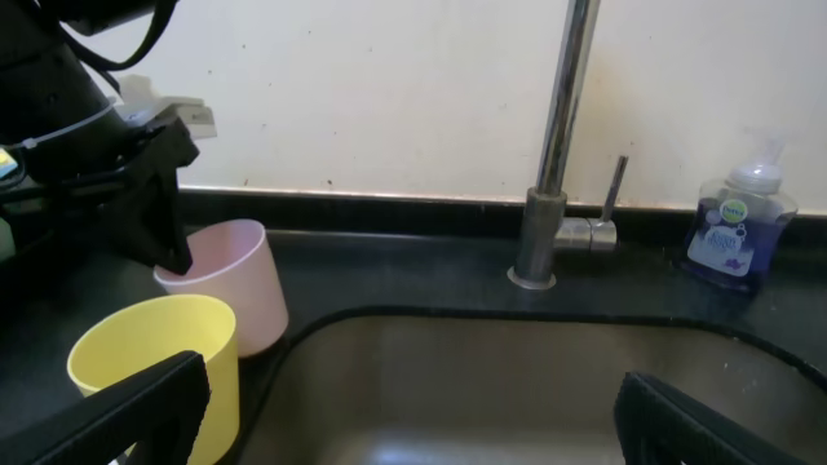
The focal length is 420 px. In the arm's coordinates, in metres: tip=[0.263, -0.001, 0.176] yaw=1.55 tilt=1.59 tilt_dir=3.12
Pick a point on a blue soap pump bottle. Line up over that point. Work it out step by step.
Blue soap pump bottle: pixel (733, 225)
Spot straight below the gripper: below the image
Gap right in the image ≈ 0.309 m
Gap up in the image ≈ 0.303 m
Image right, in the arm's axes = (cos(yaw), sin(yaw)) = (cos(1.55), sin(1.55)) = (0.021, 1.000)
Image up, in the arm's axes = (-sin(yaw), cos(yaw)) = (-1.000, 0.021)
Move = gap right · image right + gap up · image up = 0.309 · (0.021, 1.000) + 0.303 · (-1.000, 0.021) = (-0.297, 0.315) m
Goal = tip + move = (0.263, -0.001) + (-0.297, 0.315) = (-0.034, 0.314) m
Distance to move = √((-0.297)² + 0.315²) = 0.433 m
Already lined up (within 0.02 m)? 0.433 ≥ 0.02, so no
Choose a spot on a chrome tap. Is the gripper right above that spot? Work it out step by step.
Chrome tap: pixel (558, 155)
Spot straight below the gripper: below the image
Gap right in the image ≈ 0.121 m
Gap up in the image ≈ 0.285 m
Image right, in the arm's axes = (cos(yaw), sin(yaw)) = (cos(1.55), sin(1.55)) = (0.021, 1.000)
Image up, in the arm's axes = (-sin(yaw), cos(yaw)) = (-1.000, 0.021)
Move = gap right · image right + gap up · image up = 0.121 · (0.021, 1.000) + 0.285 · (-1.000, 0.021) = (-0.282, 0.127) m
Goal = tip + move = (0.263, -0.001) + (-0.282, 0.127) = (-0.019, 0.126) m
Distance to move = √((-0.282)² + 0.127²) = 0.309 m
Lined up (within 0.02 m)? 0.309 ≥ 0.02, so no
